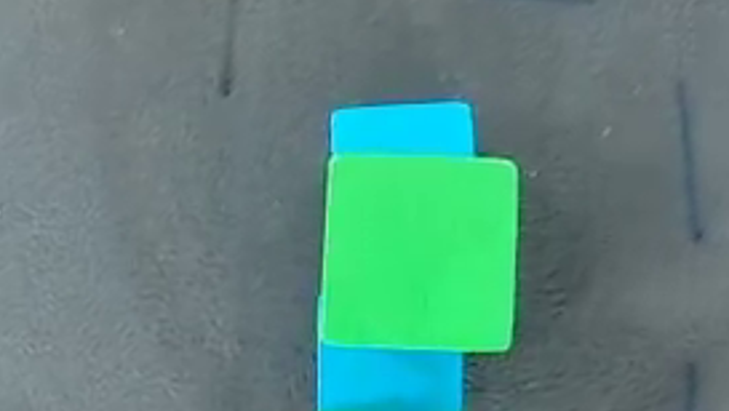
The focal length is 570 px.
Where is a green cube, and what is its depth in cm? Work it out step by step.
Location: (420, 252)
Edges: (323, 249), (513, 256)
Span in the image = √((513 − 323)² + (256 − 249)²) = 190 px
Physical span ≈ 2.9 cm
Depth = focal length × physical span ÷ span in the image = 570 × 2.9 ÷ 190 = 8.7 cm
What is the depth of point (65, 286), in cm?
14.4
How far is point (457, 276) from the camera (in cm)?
8.6
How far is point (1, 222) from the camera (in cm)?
14.4
